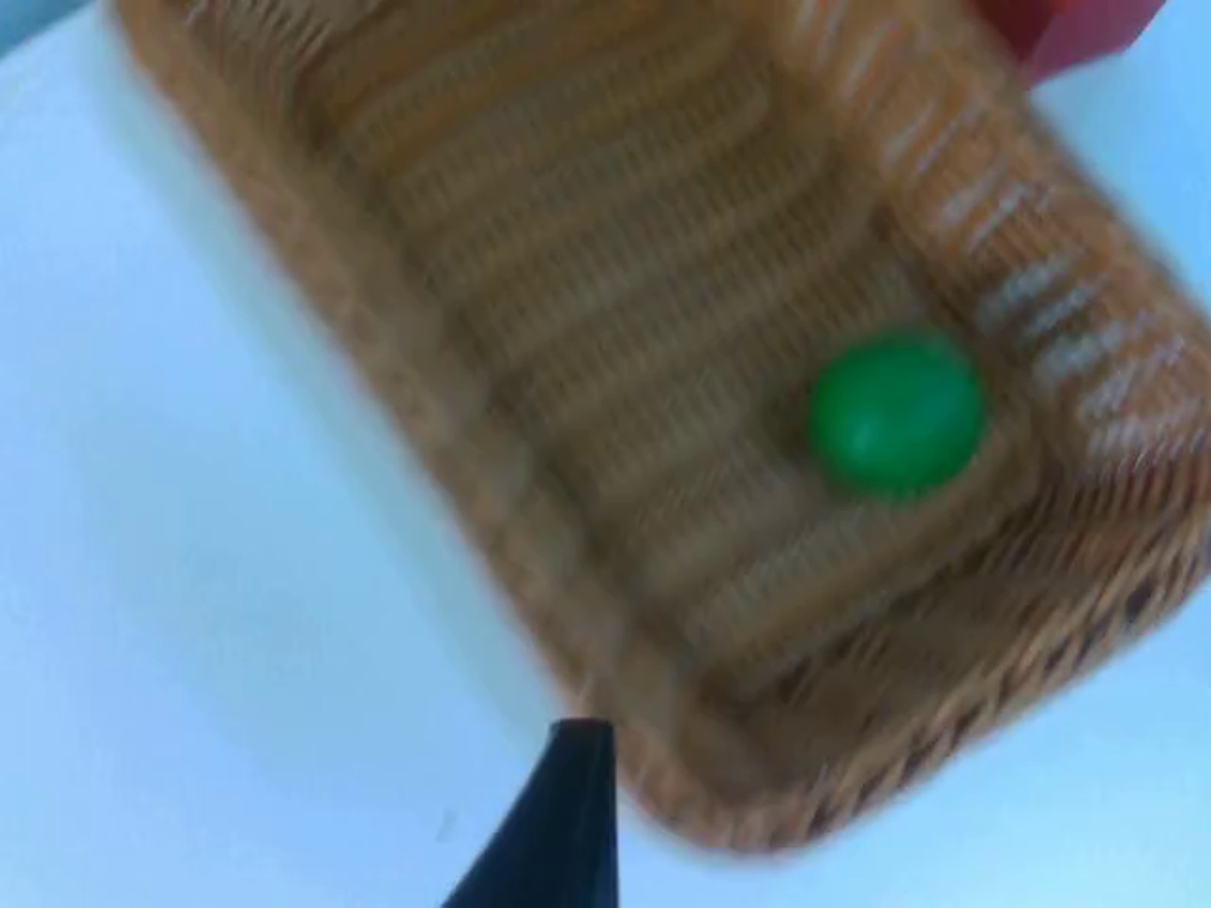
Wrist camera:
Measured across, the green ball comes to 0.05 m.
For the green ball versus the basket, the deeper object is the green ball.
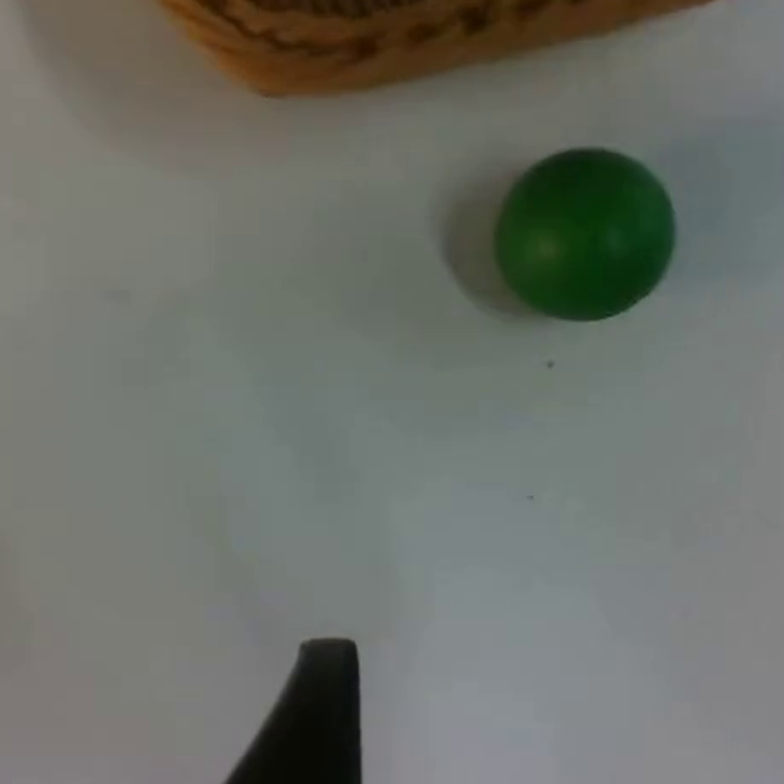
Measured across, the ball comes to 0.04 m.
